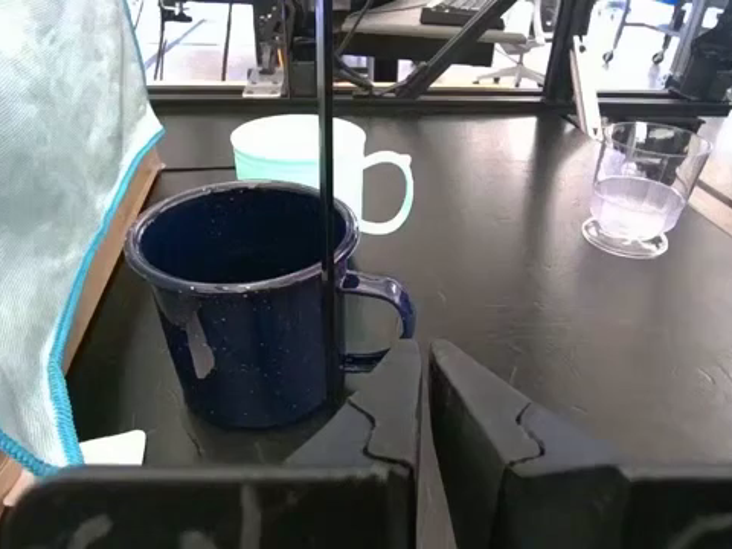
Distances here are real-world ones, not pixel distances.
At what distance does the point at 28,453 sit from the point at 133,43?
15.21 inches

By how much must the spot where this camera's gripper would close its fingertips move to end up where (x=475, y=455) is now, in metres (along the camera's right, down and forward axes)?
(0.003, 0.006, -0.038)

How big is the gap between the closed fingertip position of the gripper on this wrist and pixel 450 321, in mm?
209

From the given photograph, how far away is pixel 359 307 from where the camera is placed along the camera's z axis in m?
0.33

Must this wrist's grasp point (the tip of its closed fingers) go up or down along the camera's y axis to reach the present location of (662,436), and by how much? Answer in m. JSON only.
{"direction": "down", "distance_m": 0.062}

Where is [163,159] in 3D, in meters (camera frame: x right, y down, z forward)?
(-0.210, -0.119, 0.518)

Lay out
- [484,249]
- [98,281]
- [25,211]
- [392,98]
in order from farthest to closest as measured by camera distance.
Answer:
1. [392,98]
2. [484,249]
3. [98,281]
4. [25,211]

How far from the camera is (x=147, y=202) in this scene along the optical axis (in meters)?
0.44

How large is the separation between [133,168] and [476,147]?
0.37m

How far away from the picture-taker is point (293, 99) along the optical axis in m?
0.67

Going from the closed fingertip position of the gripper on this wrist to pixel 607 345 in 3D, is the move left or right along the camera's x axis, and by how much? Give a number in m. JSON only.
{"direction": "right", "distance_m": 0.135}

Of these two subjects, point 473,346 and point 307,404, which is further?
point 473,346

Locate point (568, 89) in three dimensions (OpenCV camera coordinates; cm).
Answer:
(28.3, -25.9, 68.3)

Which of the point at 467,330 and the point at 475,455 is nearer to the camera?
the point at 475,455

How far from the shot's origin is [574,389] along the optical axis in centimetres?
26.7

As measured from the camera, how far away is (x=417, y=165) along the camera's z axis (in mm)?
524

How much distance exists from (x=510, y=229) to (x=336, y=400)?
0.23m

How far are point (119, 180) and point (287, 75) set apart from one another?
37.6cm

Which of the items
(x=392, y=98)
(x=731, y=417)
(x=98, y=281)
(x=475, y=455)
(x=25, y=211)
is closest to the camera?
(x=475, y=455)

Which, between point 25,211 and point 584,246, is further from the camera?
point 584,246

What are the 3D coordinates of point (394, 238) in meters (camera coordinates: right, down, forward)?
(0.023, -0.029, 0.398)

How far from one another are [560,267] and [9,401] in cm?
33.7

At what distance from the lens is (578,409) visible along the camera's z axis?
256 millimetres

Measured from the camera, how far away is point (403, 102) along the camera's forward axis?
2.271 feet

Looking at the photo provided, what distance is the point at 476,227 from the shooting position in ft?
1.36

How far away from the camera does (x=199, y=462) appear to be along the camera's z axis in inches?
8.86

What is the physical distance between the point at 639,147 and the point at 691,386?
20.6cm
